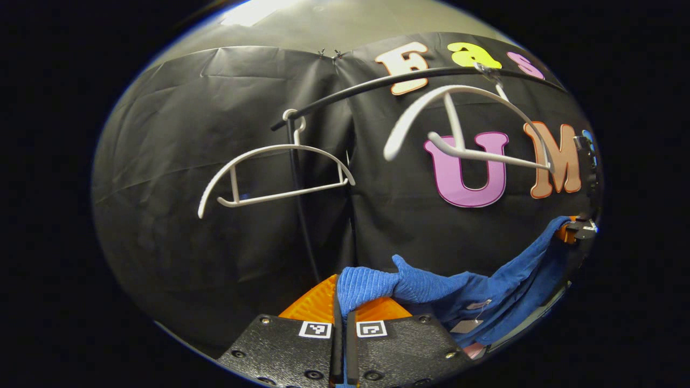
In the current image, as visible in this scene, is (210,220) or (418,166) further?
(418,166)

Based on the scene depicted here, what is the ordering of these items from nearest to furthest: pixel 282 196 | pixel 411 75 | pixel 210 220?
1. pixel 411 75
2. pixel 282 196
3. pixel 210 220

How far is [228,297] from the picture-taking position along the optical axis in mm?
326

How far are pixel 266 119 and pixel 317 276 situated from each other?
528 millimetres

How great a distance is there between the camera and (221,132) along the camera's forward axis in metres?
0.357

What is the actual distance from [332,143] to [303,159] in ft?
0.528

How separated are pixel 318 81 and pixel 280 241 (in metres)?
0.804

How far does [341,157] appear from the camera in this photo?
0.694 m

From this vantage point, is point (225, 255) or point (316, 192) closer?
point (225, 255)

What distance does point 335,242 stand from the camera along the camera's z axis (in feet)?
2.300

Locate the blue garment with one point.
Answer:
[458,293]

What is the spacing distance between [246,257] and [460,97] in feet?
3.003

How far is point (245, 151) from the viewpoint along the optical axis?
0.407 m

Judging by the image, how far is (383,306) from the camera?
0.086 m

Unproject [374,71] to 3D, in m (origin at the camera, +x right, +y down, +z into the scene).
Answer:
(0.143, -0.689, 0.617)

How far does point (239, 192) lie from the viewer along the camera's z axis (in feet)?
1.282

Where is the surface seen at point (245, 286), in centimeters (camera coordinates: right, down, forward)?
(-28.4, 29.0, 36.7)

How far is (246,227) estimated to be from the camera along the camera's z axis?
0.398 metres
